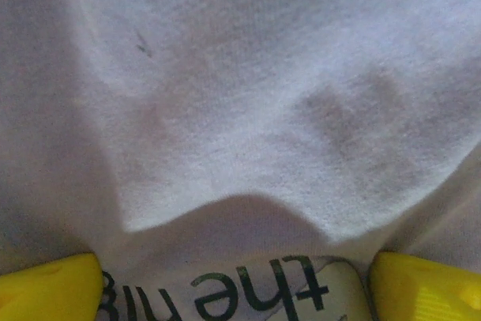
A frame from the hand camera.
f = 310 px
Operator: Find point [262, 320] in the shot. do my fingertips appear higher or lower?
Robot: The fingertips are higher in the shot.
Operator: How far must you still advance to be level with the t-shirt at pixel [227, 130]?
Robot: 0.006 m along the approach axis.
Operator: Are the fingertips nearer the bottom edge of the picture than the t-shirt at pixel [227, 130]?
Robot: Yes.
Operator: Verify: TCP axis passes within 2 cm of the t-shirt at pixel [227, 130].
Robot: no
